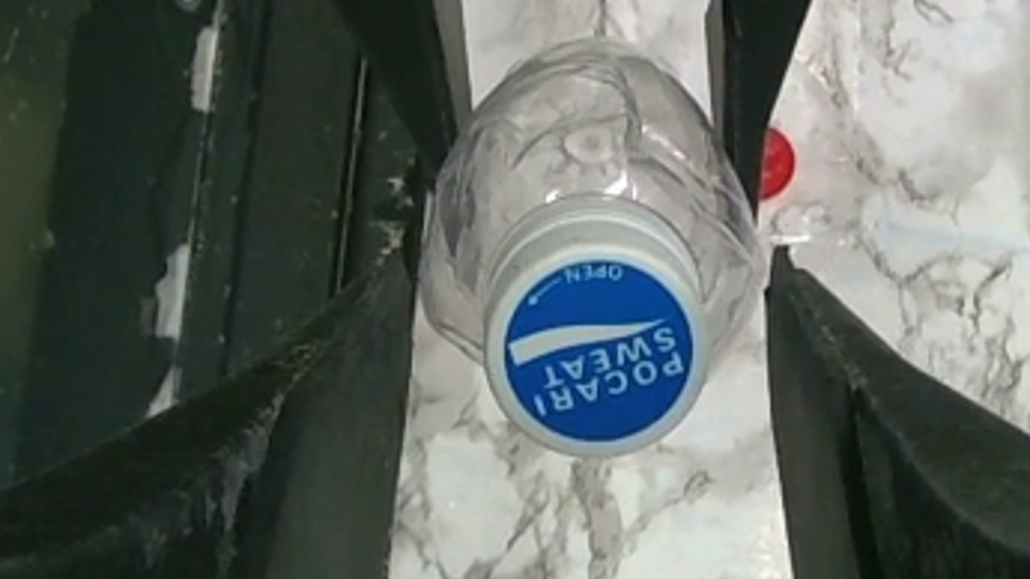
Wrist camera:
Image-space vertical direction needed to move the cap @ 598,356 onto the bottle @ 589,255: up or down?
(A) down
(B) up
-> B
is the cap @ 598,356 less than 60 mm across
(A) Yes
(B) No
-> A
